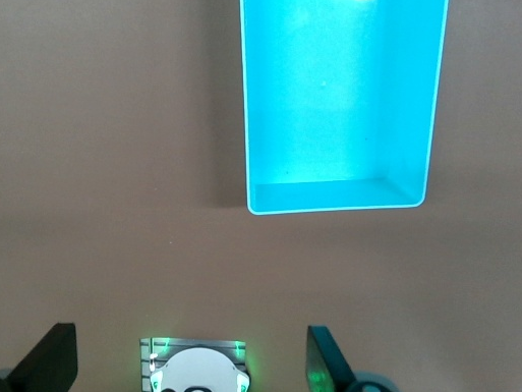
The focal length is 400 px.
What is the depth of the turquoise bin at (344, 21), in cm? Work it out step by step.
Real span ≈ 25.6 cm
Opposite edges: (243, 81), (437, 76)
Apparent span = √((437 − 243)² + (81 − 76)²) = 194 px
Distance from the camera = focal length × real span ÷ apparent span = 400 × 25.6 ÷ 194 = 52.8 cm
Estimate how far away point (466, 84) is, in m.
0.58
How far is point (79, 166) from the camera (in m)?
0.62
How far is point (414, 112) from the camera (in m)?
0.53
